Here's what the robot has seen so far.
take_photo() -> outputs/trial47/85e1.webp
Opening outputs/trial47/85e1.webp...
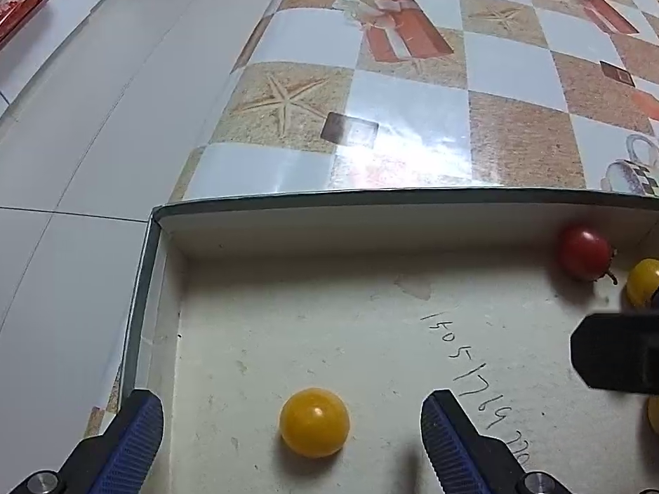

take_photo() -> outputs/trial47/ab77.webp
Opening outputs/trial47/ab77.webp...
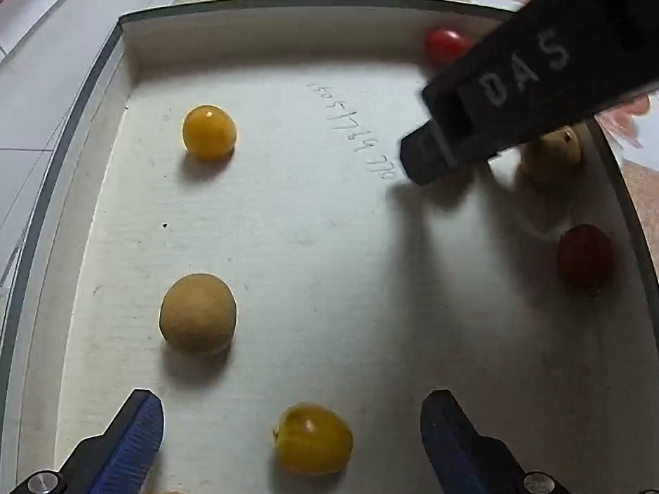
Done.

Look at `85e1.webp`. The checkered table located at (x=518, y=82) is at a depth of 206 millimetres.
